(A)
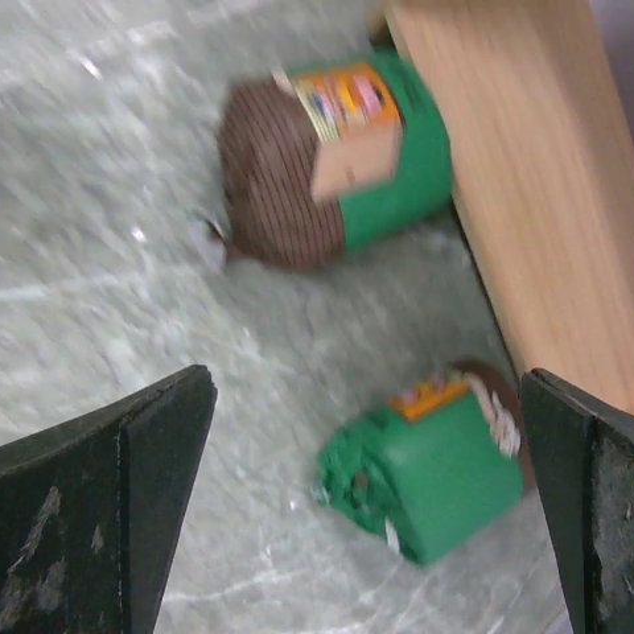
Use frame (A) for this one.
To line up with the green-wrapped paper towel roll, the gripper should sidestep right.
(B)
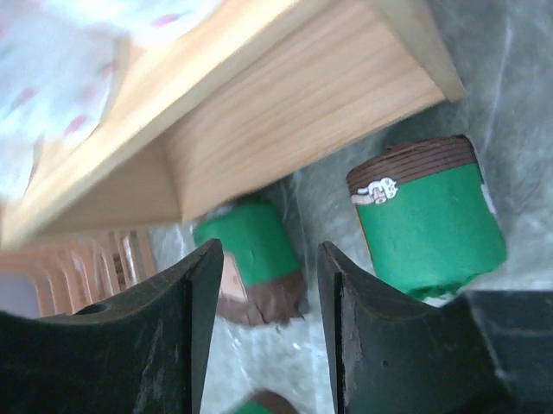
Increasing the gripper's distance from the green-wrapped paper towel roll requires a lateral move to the left.
